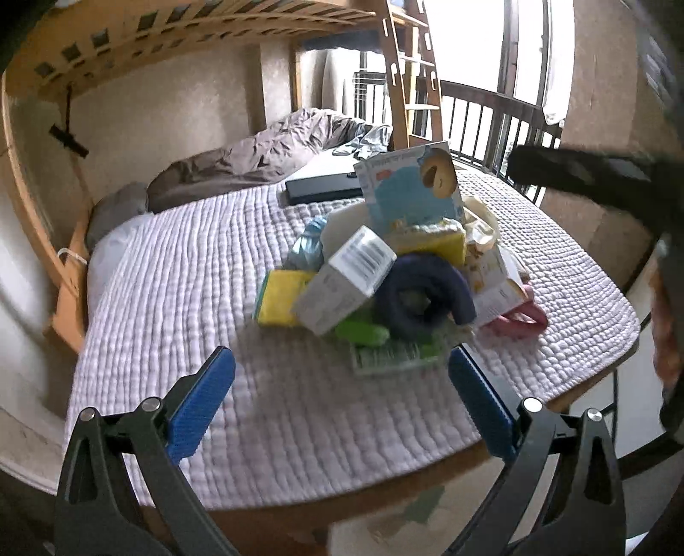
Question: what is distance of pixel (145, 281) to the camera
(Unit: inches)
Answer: Pixel (145, 281) sits about 10.2 in away.

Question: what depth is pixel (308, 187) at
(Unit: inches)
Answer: Roughly 14.7 in from the viewpoint.

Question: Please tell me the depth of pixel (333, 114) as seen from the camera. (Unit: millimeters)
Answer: I'd say 1881 mm.

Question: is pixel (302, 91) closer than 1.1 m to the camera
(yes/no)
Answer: No

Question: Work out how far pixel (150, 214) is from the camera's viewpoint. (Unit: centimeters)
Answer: The depth is 108.8 cm.

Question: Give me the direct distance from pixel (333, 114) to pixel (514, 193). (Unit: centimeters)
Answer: About 193.1 cm apart.

